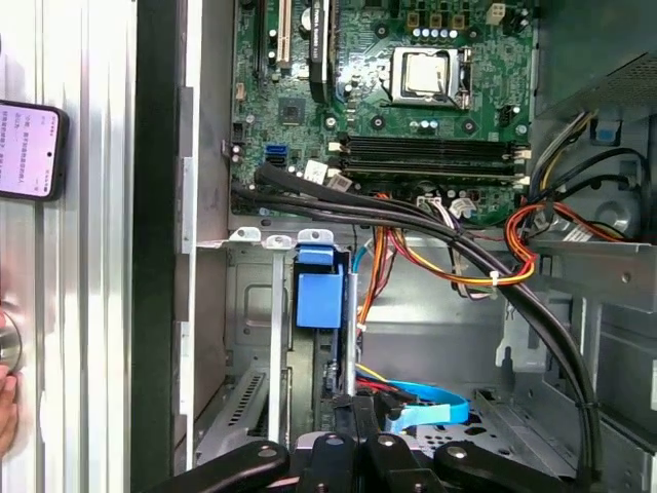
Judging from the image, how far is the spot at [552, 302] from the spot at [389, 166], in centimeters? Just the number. 18.4
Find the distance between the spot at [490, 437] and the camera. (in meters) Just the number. 0.283
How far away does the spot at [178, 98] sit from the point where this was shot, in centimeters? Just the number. 18.1
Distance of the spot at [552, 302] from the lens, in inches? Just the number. 13.7
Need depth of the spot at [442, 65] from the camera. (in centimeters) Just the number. 32.6
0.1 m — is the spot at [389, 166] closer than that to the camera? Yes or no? No
